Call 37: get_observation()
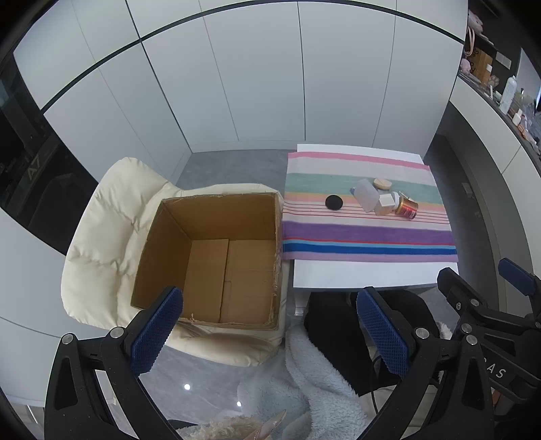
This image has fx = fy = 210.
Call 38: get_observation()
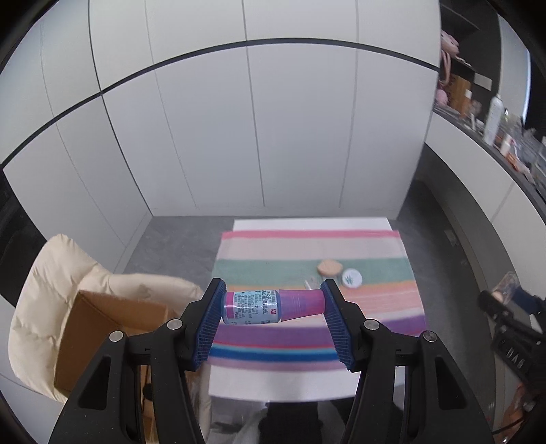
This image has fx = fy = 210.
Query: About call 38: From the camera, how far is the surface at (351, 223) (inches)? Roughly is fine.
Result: 26 inches
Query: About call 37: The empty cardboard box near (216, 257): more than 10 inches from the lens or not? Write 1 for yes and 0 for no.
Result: 1
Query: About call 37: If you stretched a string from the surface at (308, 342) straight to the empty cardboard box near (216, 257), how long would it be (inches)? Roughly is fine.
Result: 14 inches
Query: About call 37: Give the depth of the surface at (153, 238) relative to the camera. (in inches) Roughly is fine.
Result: 17 inches
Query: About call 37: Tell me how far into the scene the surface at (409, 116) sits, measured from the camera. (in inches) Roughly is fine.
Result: 36 inches
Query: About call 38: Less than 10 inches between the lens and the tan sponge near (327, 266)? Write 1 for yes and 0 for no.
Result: 0
